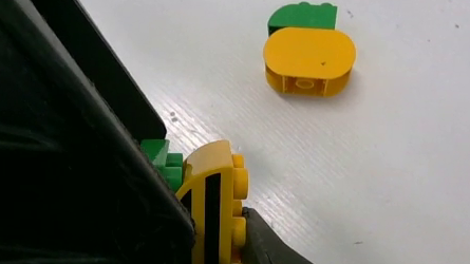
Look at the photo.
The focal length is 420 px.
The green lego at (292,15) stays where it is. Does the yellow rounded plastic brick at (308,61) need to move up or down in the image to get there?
Up
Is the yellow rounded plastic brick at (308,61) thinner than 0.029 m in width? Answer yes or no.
No
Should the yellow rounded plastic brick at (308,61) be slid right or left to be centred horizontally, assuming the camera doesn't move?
Left
